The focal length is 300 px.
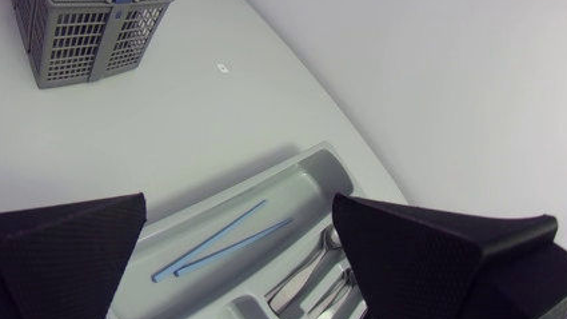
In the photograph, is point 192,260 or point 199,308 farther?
point 192,260

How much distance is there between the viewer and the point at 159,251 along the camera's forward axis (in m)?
0.260

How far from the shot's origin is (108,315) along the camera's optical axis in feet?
0.574

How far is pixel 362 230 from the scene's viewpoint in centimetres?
8.6

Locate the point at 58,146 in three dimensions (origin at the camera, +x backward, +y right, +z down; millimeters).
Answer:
(-239, -220, -7)

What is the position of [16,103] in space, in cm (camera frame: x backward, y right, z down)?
(-22.0, -27.4, -5.0)

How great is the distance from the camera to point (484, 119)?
0.527 metres

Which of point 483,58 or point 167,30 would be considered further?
point 483,58

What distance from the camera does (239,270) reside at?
0.302 metres

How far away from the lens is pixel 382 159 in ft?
2.230

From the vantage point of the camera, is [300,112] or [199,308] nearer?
[199,308]

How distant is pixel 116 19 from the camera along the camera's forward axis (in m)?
0.241

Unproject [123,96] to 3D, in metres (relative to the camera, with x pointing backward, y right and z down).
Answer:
(-0.322, -0.191, -0.073)

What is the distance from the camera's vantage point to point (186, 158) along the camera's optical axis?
340 mm

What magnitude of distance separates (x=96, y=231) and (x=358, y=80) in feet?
2.134

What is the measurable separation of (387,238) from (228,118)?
0.375 meters

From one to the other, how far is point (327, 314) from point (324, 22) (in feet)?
1.915

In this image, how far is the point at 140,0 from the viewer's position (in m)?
0.252

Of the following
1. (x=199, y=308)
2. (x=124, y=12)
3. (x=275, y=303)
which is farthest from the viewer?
(x=275, y=303)

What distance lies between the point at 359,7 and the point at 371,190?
1.256 feet

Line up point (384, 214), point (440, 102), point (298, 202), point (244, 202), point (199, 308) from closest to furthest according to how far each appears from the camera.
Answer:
point (384, 214) < point (199, 308) < point (244, 202) < point (298, 202) < point (440, 102)

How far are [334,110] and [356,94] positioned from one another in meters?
0.068

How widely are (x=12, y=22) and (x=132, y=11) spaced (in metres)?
0.200
